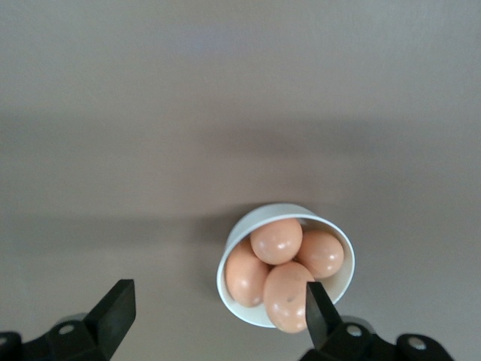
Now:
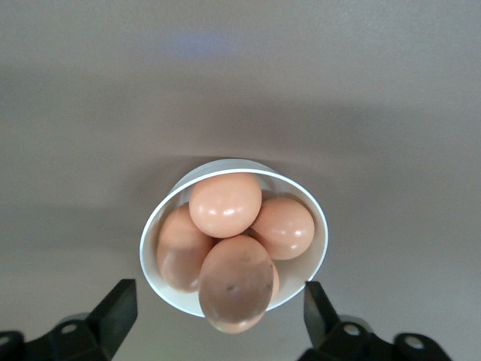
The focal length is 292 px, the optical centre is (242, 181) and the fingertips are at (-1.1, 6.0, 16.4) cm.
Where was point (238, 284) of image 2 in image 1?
[295, 297]
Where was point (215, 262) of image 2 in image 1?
[274, 283]
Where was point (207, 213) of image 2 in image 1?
[265, 247]
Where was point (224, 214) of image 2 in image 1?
[278, 248]
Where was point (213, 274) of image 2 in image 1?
[274, 291]
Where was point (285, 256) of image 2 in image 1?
[323, 275]
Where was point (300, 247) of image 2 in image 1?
[334, 267]
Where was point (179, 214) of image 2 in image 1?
[241, 249]
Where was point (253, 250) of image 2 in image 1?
[301, 272]
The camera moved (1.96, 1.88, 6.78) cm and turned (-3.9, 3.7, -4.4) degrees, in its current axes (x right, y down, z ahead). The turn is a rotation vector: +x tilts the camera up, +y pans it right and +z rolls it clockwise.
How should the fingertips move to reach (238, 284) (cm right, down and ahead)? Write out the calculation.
Same point in image 1: (295, 297)
Lens distortion: small
Corrected for the turn = (295, 297) rotated by (3.9, -3.7, 4.4) degrees = (267, 277)
Shift in x = 267 - 238 = 29 px
Pixels from centre = 267 - 242 = 25 px
Depth = (focal length * move right - pixels from centre * move ahead) / shift = (292 * 1.96 - 25 * 6.78) / 29 = (572.32 - 169.5) / 29 = 402.82 / 29 = 13.9 cm
Right of the camera = (x - centre x) * depth / focal length = (238 - 242) * 13.9 / 292 = -0.2 cm
Down from the camera = (y - centre y) * depth / focal length = (284 - 181) * 13.9 / 292 = 4.9 cm
Offset = (right, down, depth) - fingertips = (-0.2, 4.9, 13.9) - (-1.1, 6.0, 16.4) = (0.9, -1.1, -2.5) cm
Would closing now pinch that exact spot? maybe
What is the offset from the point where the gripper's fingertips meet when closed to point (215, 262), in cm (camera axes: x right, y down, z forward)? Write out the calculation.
Same point in image 1: (274, 283)
Lens distortion: small
Corrected for the turn = (274, 283) rotated by (3.9, -3.7, 4.4) degrees = (248, 262)
Shift in x = 248 - 215 = 33 px
Pixels from centre = 248 - 242 = 6 px
Depth = (focal length * move right - pixels from centre * move ahead) / shift = (292 * 1.96 - 6 * 6.78) / 33 = (572.32 - 40.68) / 33 = 531.64 / 33 = 16.1 cm
Right of the camera = (x - centre x) * depth / focal length = (215 - 242) * 16.1 / 292 = -1.5 cm
Down from the camera = (y - centre y) * depth / focal length = (262 - 181) * 16.1 / 292 = 4.5 cm
Offset = (right, down, depth) - fingertips = (-1.5, 4.5, 16.1) - (-1.1, 6.0, 16.4) = (-0.4, -1.5, -0.3) cm
Would closing now pinch that exact spot? maybe
